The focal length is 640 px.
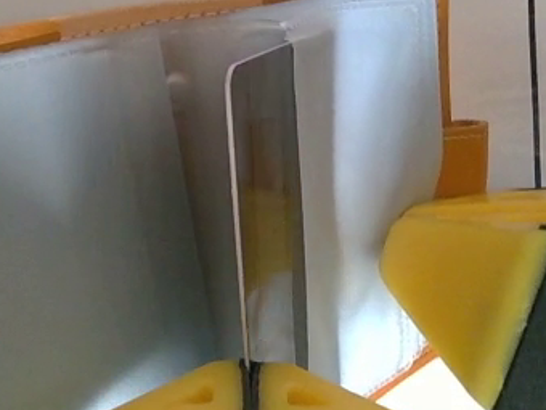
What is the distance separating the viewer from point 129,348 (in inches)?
4.29

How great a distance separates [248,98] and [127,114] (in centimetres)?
2.1

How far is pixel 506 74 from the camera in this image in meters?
0.189

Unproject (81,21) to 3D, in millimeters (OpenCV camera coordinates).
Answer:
(-30, -29, 97)

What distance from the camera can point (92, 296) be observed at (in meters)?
0.103

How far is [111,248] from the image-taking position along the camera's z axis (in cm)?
10.3

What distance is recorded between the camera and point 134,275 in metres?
0.107

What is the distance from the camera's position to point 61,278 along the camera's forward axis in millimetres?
98

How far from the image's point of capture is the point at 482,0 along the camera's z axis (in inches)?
6.89

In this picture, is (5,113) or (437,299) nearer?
(5,113)

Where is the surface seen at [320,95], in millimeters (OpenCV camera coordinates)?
(9, -21, 120)

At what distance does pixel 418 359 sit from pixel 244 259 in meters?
0.080

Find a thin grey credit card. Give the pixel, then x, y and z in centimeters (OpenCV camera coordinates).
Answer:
(268, 200), at (-0.1, -0.1, 11.8)

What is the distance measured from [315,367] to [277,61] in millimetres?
65

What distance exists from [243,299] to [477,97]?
103 mm

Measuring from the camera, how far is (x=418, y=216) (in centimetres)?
14.0

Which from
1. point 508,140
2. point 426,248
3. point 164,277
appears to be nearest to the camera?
point 164,277

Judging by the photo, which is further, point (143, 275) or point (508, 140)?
point (508, 140)
